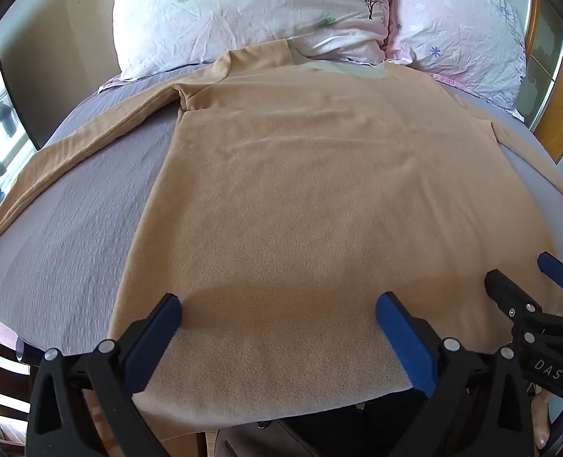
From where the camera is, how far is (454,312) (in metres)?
0.101

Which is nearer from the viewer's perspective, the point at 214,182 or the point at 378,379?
the point at 378,379

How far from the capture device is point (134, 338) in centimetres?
6.7

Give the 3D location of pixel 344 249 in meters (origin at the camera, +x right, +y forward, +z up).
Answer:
(0.035, 0.126, -0.012)

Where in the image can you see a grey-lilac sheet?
(75, 230)

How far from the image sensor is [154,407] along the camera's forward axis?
0.249 ft

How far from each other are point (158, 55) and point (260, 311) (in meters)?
0.439

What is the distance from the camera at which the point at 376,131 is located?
193 mm

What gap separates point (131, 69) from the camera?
0.301 m

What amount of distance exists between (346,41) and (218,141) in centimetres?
32.6

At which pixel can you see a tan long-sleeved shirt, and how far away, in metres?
(300,196), 0.146 metres

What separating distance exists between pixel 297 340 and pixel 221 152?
14.2cm

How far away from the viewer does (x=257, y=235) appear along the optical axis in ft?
0.427

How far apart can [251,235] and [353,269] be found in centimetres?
5.9

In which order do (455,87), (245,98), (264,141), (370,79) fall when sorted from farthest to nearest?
(455,87) → (370,79) → (245,98) → (264,141)

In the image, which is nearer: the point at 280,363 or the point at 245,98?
the point at 280,363

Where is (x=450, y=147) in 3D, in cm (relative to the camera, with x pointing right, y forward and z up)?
(18.1, 19.1, 8.7)

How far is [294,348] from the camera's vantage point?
0.320ft

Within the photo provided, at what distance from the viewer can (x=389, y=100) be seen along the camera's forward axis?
0.238 m
